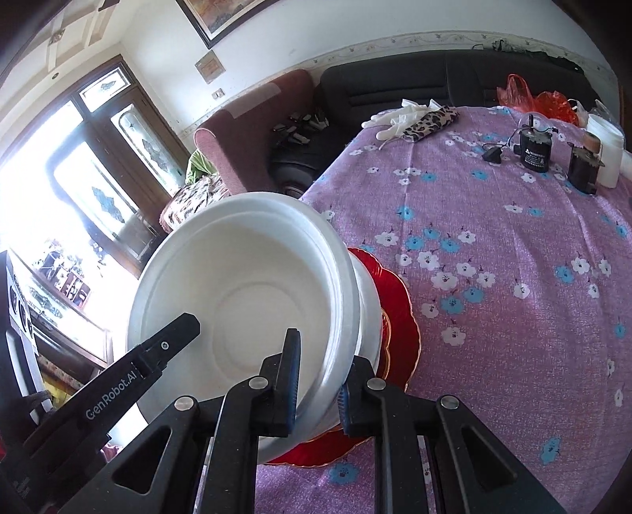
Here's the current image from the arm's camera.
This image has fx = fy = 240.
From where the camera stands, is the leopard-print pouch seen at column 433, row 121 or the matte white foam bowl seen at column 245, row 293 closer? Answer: The matte white foam bowl
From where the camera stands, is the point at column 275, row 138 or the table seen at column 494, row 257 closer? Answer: The table seen at column 494, row 257
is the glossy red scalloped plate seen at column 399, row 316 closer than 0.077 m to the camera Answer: Nope
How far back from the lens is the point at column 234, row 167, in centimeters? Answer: 112.6 cm
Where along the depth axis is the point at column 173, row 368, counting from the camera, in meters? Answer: 0.139 m
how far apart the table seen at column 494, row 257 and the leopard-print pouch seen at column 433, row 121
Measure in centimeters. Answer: 34.1 cm
